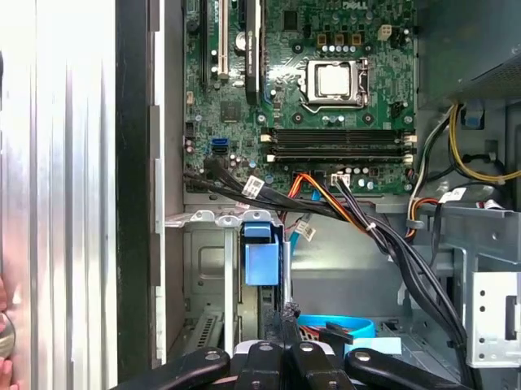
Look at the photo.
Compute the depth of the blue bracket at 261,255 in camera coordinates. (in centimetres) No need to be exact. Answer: About 21 centimetres
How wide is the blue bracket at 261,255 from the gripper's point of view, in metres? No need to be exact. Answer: About 0.02 metres
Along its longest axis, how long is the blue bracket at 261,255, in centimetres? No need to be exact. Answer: About 4 centimetres
